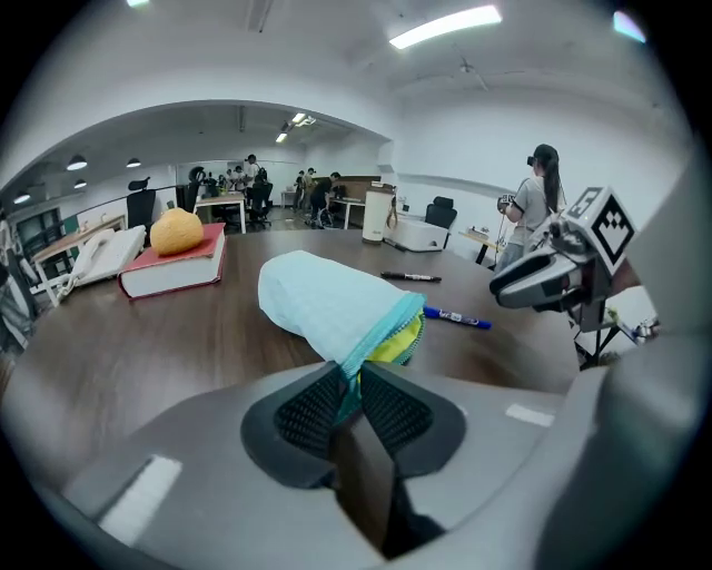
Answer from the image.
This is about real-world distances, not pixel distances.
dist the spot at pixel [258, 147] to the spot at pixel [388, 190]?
6475 mm
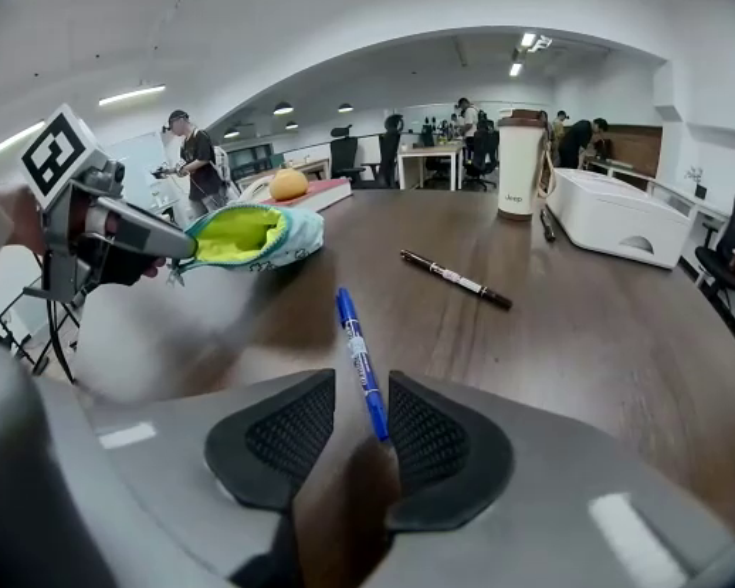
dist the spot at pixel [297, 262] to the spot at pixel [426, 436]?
275 mm
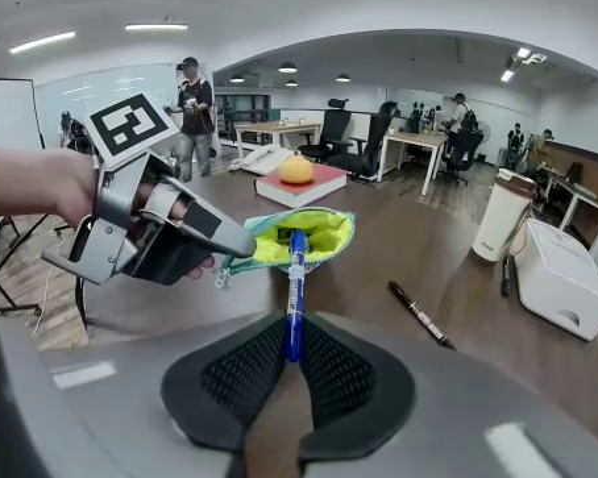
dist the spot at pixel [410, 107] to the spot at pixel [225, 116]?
5204 mm
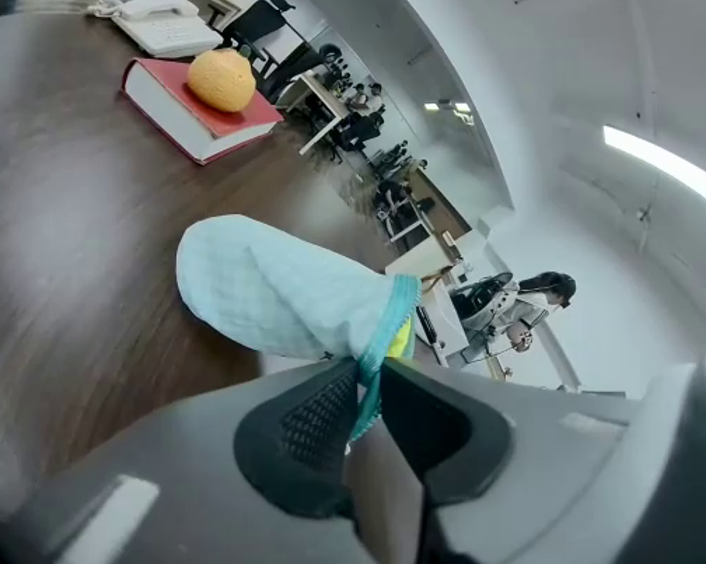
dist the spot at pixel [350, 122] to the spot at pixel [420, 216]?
2223 mm
